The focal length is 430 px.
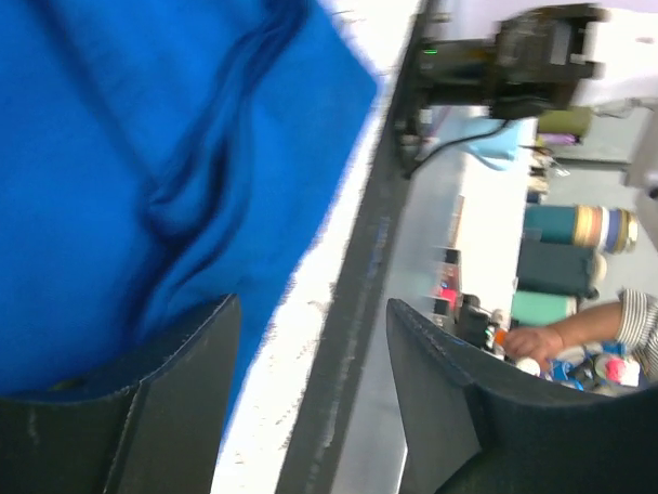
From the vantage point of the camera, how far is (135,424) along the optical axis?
64 mm

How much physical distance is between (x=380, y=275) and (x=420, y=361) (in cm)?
31.2

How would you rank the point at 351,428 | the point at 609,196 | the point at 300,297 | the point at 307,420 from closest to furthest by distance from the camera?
the point at 300,297 < the point at 307,420 < the point at 351,428 < the point at 609,196

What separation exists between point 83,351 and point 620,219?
2.623 metres

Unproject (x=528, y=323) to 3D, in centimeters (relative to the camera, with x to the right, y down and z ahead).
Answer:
(102.4, 39.2, 219.4)

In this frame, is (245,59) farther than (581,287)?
No

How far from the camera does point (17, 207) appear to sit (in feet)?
0.311

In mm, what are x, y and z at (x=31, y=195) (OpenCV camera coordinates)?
(-70, -12, 97)

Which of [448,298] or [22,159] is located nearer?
[22,159]

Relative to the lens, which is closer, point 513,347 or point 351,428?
point 351,428

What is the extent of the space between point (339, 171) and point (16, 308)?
15.1 centimetres

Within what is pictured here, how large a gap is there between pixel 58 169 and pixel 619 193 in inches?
115.46

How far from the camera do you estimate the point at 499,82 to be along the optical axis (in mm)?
387

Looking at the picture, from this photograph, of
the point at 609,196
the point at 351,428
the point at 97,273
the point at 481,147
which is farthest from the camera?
the point at 609,196

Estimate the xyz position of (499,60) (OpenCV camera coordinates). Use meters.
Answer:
(0.151, -0.166, 0.381)

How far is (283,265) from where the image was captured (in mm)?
194

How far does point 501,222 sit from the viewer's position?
2308 mm

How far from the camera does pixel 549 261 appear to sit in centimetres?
228.7

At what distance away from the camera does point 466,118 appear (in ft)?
2.231

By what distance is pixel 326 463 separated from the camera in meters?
0.336

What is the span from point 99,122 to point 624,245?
264.3cm

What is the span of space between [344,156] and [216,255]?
0.316 ft

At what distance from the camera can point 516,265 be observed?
2.321m
